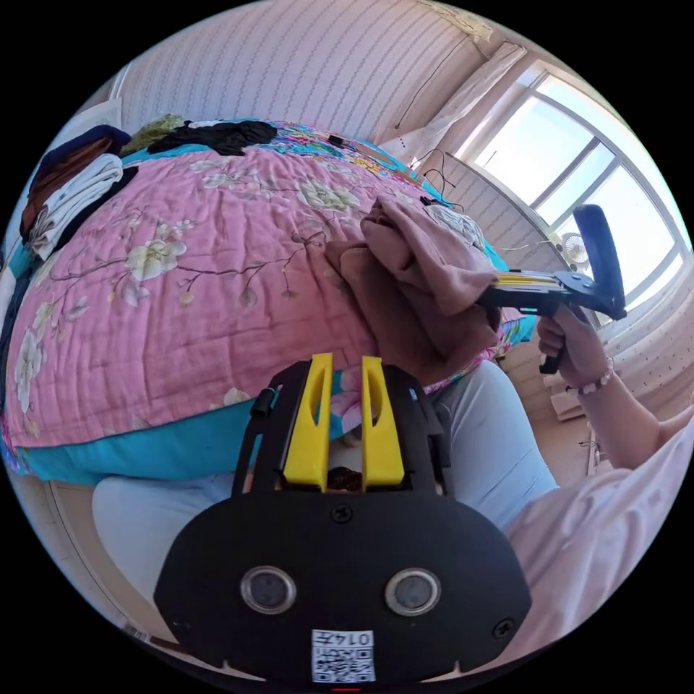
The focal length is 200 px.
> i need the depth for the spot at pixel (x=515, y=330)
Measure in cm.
Approx. 57.6 cm.
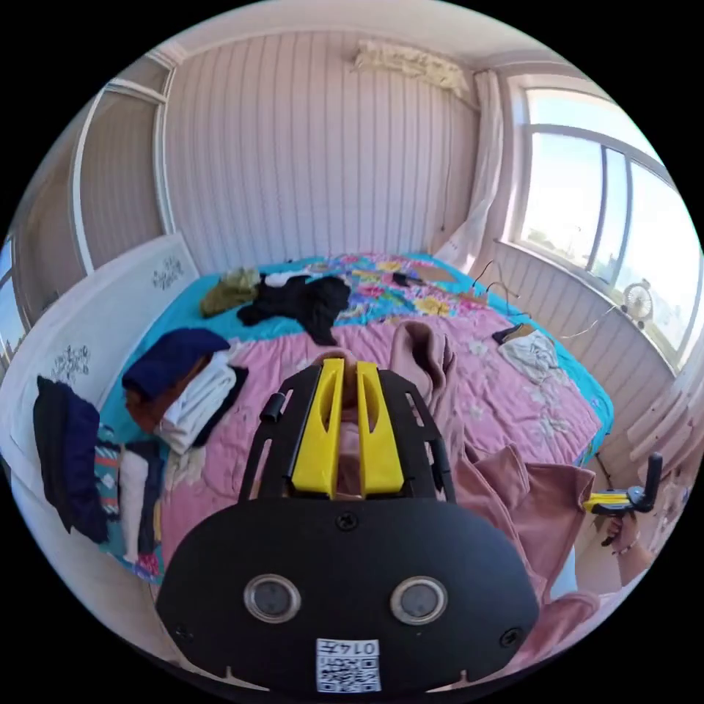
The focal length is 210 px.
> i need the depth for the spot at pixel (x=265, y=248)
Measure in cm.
Approx. 152.8 cm.
